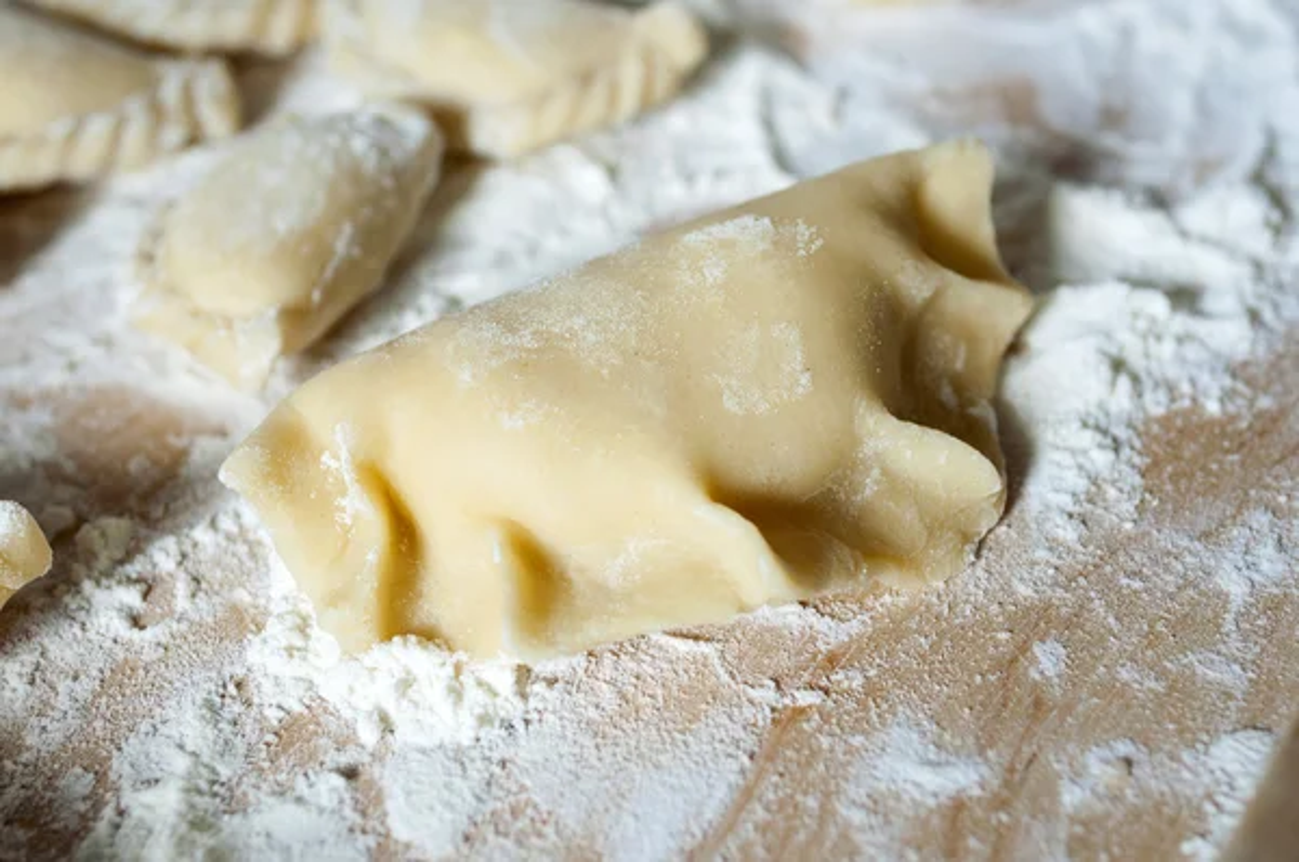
- measured depth of the large raw dumpling @ (665, 429): 194 mm.
- measured depth of point (1133, 260): 234 mm.
- depth reading for point (9, 737): 193 mm.
- distance camera to point (317, 347): 233 mm.
